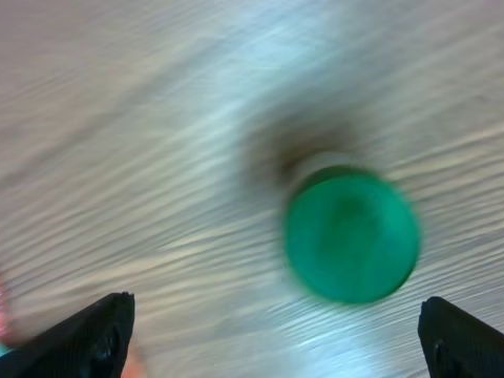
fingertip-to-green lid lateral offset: Right 3.2 cm
